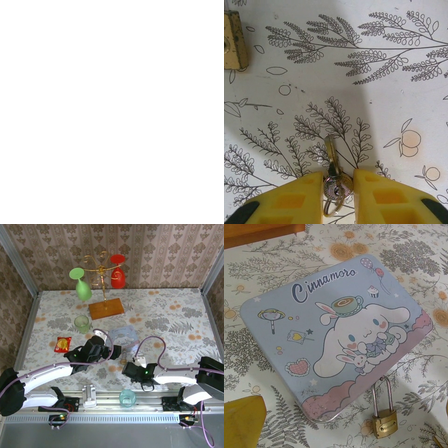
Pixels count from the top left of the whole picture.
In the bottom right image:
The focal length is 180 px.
the pale blue cartoon tin at (336,313) depth along approach from the gripper tips: 107 millimetres.
planar end effector move to the padlock at (385,424): 36 millimetres right and 109 millimetres down.
planar end effector move to the pale blue cartoon tin at (336,313): 18 millimetres left and 13 millimetres up.
